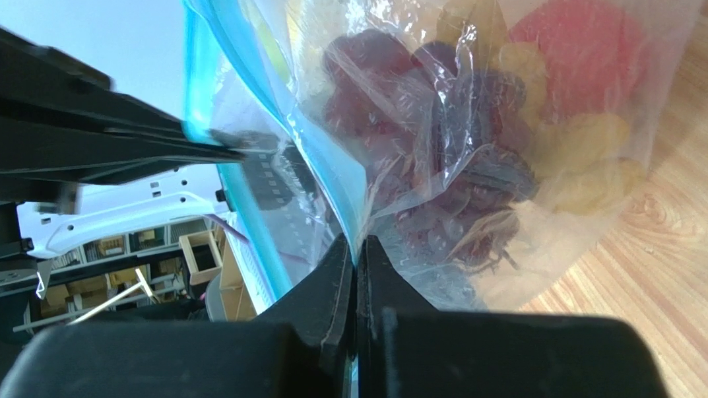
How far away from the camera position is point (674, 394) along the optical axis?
10.21 inches

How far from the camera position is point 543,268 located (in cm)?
30.0

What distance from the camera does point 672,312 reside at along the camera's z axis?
25.2cm

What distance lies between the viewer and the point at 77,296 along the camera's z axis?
4.32 m

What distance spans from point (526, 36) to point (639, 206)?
0.12 m

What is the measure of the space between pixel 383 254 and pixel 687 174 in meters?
0.21

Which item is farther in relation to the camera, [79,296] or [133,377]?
[79,296]

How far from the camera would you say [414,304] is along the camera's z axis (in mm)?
84

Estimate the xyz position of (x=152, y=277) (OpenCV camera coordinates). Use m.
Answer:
(-2.065, 0.801, 4.361)

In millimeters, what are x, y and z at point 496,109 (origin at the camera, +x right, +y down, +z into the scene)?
(71, -45, 210)

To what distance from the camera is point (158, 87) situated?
2.332 feet

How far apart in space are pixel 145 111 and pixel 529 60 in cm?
19.6

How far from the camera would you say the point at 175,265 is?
4.43m

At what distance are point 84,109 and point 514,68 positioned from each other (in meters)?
0.20

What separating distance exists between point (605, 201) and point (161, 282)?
4694 mm

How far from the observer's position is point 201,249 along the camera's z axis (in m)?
4.10

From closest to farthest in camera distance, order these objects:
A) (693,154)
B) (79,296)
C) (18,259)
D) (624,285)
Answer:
1. (693,154)
2. (624,285)
3. (18,259)
4. (79,296)

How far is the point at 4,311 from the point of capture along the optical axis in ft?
12.76

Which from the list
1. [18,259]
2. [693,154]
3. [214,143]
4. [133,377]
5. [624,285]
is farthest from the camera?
[18,259]

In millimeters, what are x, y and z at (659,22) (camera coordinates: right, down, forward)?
(159, -92, 216)

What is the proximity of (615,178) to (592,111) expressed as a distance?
4.3 cm

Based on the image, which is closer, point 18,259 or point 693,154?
point 693,154

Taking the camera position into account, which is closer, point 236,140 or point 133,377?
point 133,377
